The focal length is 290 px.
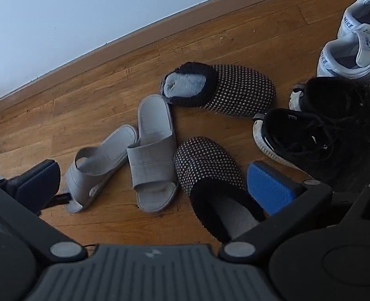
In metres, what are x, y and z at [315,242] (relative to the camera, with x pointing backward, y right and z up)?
(-0.066, 0.032, -0.024)

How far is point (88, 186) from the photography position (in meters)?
0.63

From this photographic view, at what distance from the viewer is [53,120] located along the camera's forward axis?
802 mm

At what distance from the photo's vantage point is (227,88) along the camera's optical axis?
53.3 centimetres

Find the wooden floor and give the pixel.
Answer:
(71, 106)

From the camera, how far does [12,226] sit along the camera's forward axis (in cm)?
6.9

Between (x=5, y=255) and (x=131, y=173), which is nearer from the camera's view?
(x=5, y=255)

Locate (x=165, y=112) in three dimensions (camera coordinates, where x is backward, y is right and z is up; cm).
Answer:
(-61.9, -4.1, 7.9)

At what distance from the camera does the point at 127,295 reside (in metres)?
0.05

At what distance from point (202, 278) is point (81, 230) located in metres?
0.64

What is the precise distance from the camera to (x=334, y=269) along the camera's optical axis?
0.185ft

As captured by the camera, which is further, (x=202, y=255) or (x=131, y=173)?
(x=131, y=173)

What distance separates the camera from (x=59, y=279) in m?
0.05

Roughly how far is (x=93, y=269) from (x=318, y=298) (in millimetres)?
47

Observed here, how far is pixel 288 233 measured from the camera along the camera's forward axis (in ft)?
0.24

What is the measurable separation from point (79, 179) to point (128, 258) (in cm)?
60.6
